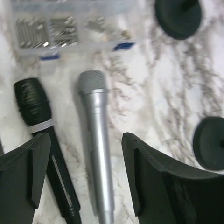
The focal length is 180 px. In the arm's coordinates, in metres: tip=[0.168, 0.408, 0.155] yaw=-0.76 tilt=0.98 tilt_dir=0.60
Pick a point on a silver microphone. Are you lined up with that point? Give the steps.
Silver microphone: pixel (96, 135)
Going straight down, the gripper lands at: (62, 132)
Offset right in the image ≈ 0.045 m
Offset up in the image ≈ -0.005 m
Image right, in the arm's axes = (cos(yaw), sin(yaw)) = (cos(-0.76), sin(-0.76)) = (0.725, -0.689)
Image up, in the arm's axes = (-sin(yaw), cos(yaw)) = (0.689, 0.725)
Move = offset right × image right + offset up × image up = 0.045 × (0.725, -0.689) + (-0.005) × (0.689, 0.725) = (0.029, -0.035) m
Target = tip + move = (0.168, 0.408) + (0.029, -0.035) = (0.197, 0.373) m
Distance to move = √(0.029² + (-0.035)²) = 0.045 m
Lined up (within 0.02 m)? 0.045 ≥ 0.02, so no
